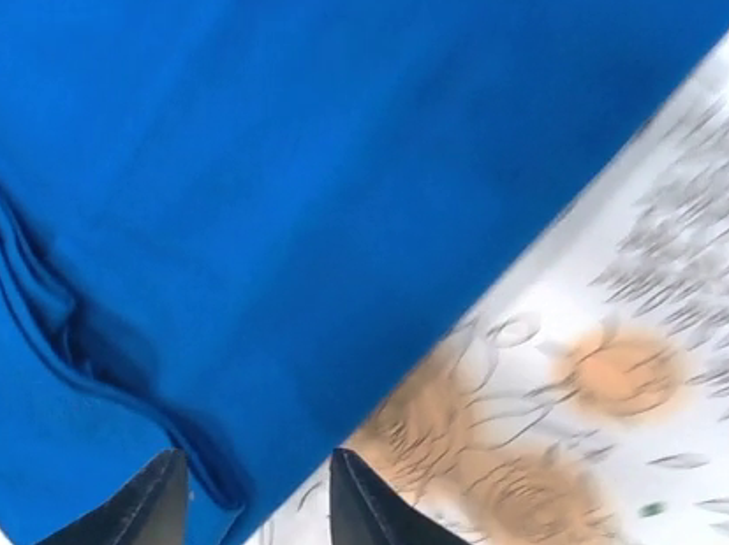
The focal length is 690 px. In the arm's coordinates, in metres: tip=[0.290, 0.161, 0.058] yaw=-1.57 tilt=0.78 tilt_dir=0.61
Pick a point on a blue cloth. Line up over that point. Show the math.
Blue cloth: pixel (127, 203)
Going straight down, the gripper lands at: (332, 417)
Error right in the picture ≈ -0.064 m
Error up in the picture ≈ 0.054 m
Picture right, in the arm's axes = (cos(yaw), sin(yaw)) = (cos(-1.57), sin(-1.57)) = (0.001, -1.000)
Picture up, in the arm's axes = (-sin(yaw), cos(yaw)) = (1.000, 0.001)
Move = error right × picture right + error up × picture up = -0.064 × (0.001, -1.000) + 0.054 × (1.000, 0.001) = (0.054, 0.064) m
Target = tip + move = (0.290, 0.161) + (0.054, 0.064) = (0.344, 0.225) m
Length of the move = √(0.054² + 0.064²) = 0.084 m
Lined up to begin with (within 0.02 m)? 0.084 ≥ 0.02, so no
